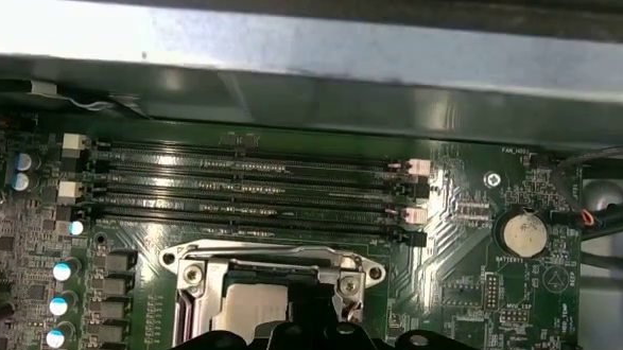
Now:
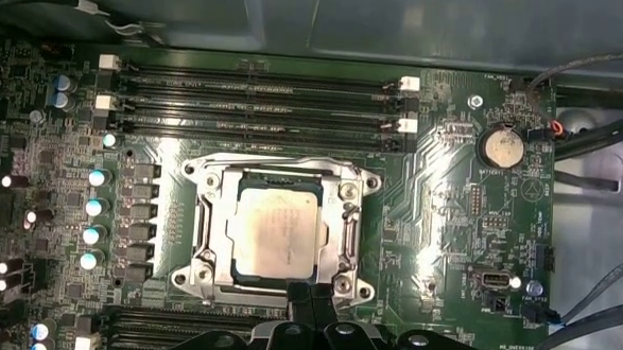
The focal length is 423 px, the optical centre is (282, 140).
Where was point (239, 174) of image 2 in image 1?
[224, 266]
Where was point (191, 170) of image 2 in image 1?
[170, 258]
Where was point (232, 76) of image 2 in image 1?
[217, 153]
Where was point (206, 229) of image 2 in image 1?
[187, 328]
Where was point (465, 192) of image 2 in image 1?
[480, 282]
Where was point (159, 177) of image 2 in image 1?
[134, 267]
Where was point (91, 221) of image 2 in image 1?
[57, 318]
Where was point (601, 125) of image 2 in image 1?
out of view
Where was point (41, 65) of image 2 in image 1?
[1, 137]
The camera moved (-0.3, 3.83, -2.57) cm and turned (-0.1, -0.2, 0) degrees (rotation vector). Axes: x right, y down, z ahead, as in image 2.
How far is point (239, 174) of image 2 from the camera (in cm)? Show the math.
Same point in image 1: (224, 266)
Lens distortion: small
Corrected for the turn = (224, 266) rotated by (0.1, 0.2, 0) degrees = (226, 265)
Disparity in y = 265 - 174 = 91 px
Pixels from centre = 265 - 140 = 125 px
Depth = (focal length * move down - pixels from centre * move ahead) / disparity = (423 * 3.83 - 125 * (-2.57)) / 91 = (1620.09 - (-321.25)) / 91 = 1941.34 / 91 = 21.3 cm
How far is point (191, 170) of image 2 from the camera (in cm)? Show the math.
Same point in image 1: (170, 258)
Lens distortion: small
Corrected for the turn = (170, 258) rotated by (0.1, 0.2, 0) degrees = (172, 257)
Disparity in y = 257 - 170 = 87 px
Pixels from centre = 257 - 140 = 117 px
Depth = (focal length * move down - pixels from centre * move ahead) / disparity = (423 * 3.83 - 117 * (-2.57)) / 87 = (1620.09 - (-300.69)) / 87 = 1920.78 / 87 = 22.1 cm
